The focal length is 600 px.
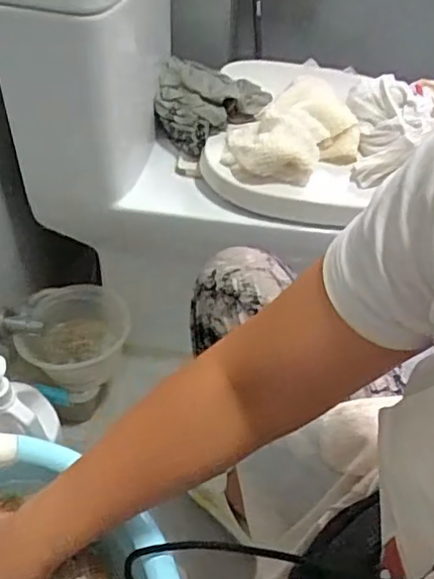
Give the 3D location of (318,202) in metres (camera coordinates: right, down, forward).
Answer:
(0.142, -0.122, 0.833)

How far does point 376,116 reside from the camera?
855 mm

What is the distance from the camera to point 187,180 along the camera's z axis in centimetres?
89.4

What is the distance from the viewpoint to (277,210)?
82.9 cm

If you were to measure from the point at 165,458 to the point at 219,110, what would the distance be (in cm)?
57.0

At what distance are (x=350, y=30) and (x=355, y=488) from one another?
3.794ft

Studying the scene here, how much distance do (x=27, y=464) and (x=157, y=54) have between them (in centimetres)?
68.8

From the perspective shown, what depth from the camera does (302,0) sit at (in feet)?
4.18

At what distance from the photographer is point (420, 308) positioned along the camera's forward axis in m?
0.29

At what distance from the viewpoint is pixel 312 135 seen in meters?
0.81

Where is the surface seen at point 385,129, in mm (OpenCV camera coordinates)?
(232, -221, 821)

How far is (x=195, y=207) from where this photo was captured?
0.85m

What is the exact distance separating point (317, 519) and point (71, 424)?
0.63 m

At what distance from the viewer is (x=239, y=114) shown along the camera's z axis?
0.88 m

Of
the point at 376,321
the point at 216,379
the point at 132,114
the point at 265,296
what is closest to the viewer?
the point at 376,321

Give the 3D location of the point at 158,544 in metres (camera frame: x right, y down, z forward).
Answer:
(-0.045, 0.199, 0.469)

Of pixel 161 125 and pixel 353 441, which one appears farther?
pixel 161 125

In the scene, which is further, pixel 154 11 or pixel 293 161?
pixel 154 11

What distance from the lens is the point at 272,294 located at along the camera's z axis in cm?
61.0

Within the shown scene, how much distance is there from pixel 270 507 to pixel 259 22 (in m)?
1.08

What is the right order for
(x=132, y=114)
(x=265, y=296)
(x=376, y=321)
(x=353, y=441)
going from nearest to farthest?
(x=376, y=321) → (x=353, y=441) → (x=265, y=296) → (x=132, y=114)

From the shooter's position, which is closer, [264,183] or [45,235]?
[264,183]

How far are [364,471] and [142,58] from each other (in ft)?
2.36
